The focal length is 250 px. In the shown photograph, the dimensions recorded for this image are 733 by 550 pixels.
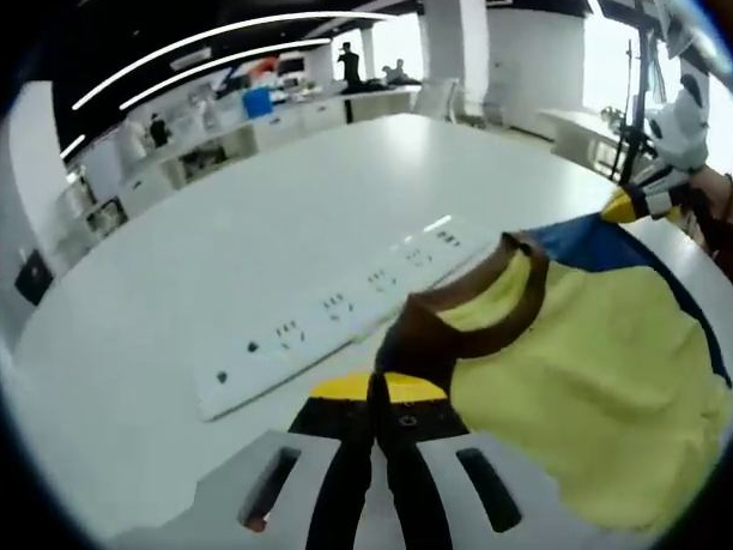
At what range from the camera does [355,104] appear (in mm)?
2793

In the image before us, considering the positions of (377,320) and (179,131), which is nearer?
(377,320)

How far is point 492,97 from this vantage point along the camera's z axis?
2.405 metres

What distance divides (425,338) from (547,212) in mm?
259

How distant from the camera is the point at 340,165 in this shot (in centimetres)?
41.2

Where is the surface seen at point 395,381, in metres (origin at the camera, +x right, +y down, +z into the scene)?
(0.012, 0.045, 0.100)

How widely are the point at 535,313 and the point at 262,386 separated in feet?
0.651

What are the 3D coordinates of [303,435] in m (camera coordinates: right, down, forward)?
(-0.020, 0.049, 0.065)

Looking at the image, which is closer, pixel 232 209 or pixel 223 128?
pixel 232 209

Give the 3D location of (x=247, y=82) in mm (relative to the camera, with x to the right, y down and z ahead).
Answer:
(-2514, -3917, 3670)

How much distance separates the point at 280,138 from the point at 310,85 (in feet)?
12.912

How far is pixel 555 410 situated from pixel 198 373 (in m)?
0.250

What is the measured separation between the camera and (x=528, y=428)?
10.5 cm

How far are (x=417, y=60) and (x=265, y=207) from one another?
17.192 ft

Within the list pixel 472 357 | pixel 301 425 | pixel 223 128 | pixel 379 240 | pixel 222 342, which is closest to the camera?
pixel 301 425

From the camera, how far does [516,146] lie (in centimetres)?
46.9

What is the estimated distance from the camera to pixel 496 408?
119 millimetres

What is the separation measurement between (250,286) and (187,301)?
3.08 inches

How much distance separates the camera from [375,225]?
266mm

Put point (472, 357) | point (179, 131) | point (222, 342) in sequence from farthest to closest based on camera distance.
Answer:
point (179, 131)
point (222, 342)
point (472, 357)

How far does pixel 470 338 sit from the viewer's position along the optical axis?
0.147 m

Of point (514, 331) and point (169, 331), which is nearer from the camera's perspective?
point (514, 331)

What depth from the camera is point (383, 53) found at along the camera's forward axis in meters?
3.868
